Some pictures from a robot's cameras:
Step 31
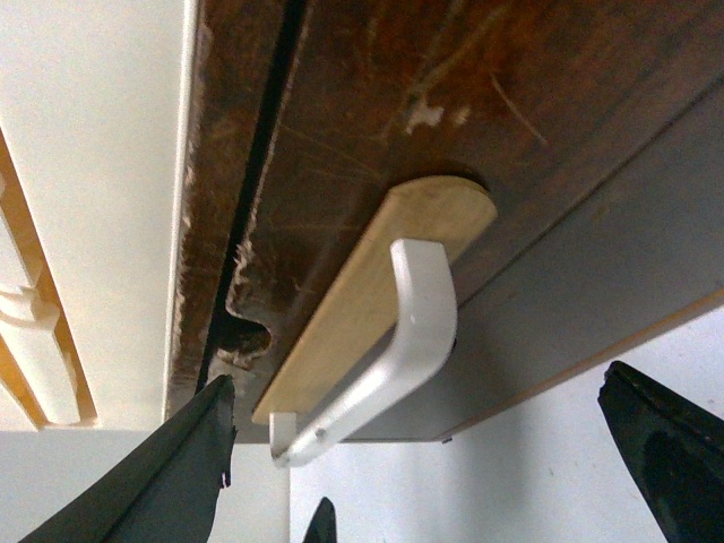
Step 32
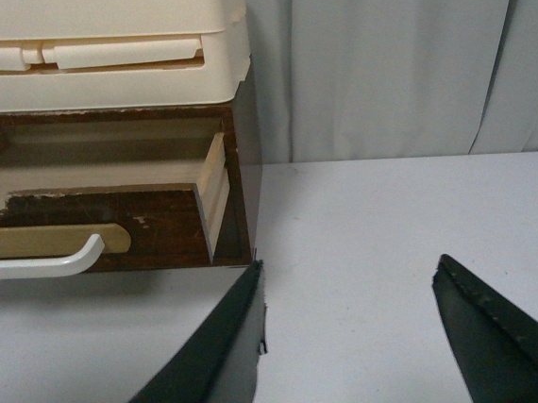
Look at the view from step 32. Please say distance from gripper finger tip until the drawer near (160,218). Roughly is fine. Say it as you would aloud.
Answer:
twenty-one centimetres
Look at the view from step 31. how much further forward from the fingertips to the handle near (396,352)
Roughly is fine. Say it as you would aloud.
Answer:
one centimetre
